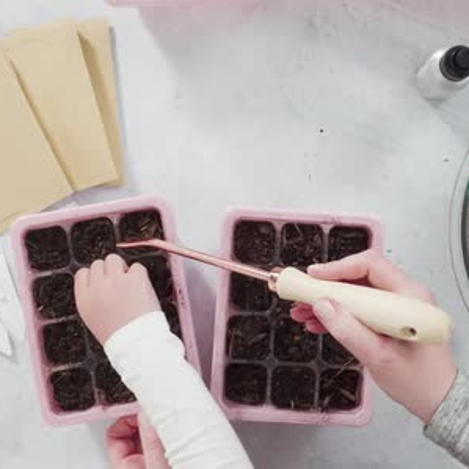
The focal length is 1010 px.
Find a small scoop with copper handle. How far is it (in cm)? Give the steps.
Location: (344, 294)
Edge pixels: (118, 243), (450, 331)
Size in pixels = √((450 - 118)² + (331 - 243)²) = 343 px
Physical size ≈ 24.4 cm
Depth = focal length · physical size / size in pixels = 1010 · 24.4 / 343 = 71.8 cm
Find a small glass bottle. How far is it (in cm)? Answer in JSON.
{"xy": [446, 71], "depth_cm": 88.7}
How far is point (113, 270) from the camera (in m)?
0.850
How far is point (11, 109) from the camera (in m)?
0.918
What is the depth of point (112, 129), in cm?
93.4
